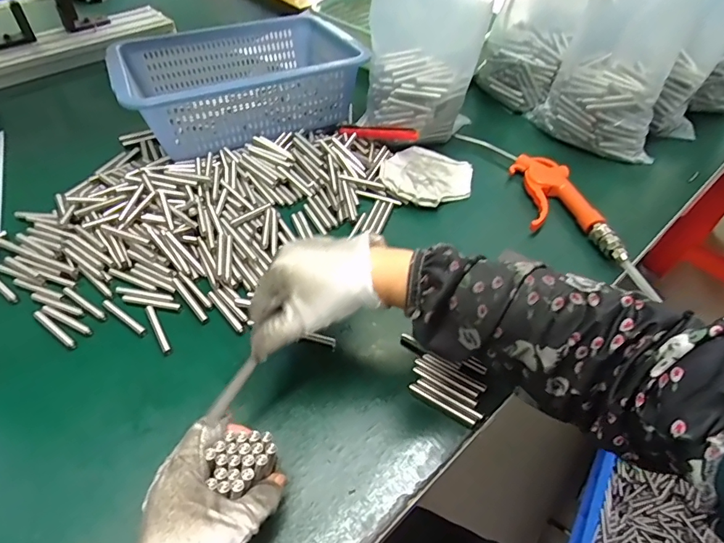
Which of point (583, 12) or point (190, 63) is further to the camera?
point (190, 63)

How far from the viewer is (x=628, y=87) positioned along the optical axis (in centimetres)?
58.7

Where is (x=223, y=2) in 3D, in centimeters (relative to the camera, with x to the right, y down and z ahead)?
(-31.5, -61.3, 103.4)

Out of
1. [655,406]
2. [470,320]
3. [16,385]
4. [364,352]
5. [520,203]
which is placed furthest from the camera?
[520,203]

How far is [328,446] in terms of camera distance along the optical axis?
351mm

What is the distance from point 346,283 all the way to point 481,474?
81.0 cm

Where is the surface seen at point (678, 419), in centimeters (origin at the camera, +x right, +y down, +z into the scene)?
(16.3, 7.6, 23.4)

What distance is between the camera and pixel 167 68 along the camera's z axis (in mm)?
682

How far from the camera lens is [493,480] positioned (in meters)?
0.95

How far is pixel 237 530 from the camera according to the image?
0.27m

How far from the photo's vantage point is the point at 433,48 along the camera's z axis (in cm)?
58.1

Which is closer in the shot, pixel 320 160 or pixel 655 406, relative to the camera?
pixel 655 406

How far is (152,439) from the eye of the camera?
1.157 feet

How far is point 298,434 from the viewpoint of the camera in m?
0.35

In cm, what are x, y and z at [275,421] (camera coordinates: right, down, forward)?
(-6.9, 11.9, 36.0)

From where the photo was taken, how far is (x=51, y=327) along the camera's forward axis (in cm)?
41.5

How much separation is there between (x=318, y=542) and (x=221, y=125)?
54.3 cm

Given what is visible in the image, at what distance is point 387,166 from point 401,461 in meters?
0.35

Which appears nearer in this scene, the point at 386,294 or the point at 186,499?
the point at 186,499

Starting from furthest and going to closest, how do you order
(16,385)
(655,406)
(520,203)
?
(520,203) > (16,385) > (655,406)

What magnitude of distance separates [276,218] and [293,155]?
0.11 meters

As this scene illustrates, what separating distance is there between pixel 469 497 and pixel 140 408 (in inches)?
31.12
